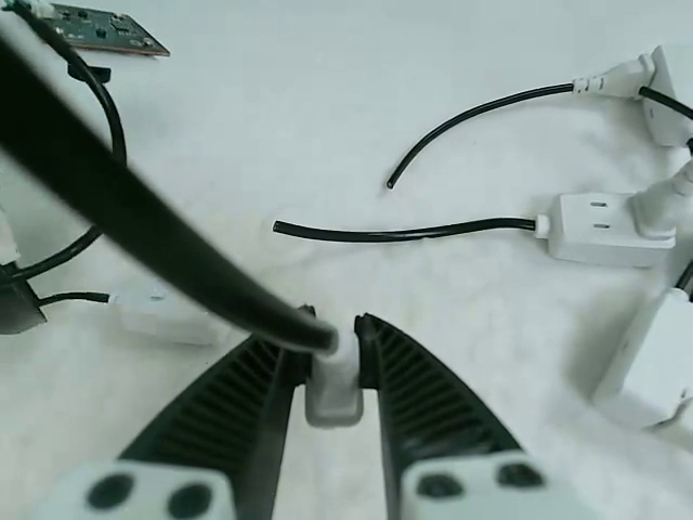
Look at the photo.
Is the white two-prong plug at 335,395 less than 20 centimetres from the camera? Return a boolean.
True
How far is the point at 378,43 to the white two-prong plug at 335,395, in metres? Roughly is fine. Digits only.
0.26
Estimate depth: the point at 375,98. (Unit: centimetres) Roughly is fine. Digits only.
30
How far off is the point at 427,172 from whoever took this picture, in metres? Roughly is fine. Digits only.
0.27
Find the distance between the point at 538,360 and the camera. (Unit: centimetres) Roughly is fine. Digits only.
21
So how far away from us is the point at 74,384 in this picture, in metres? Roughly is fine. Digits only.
0.24
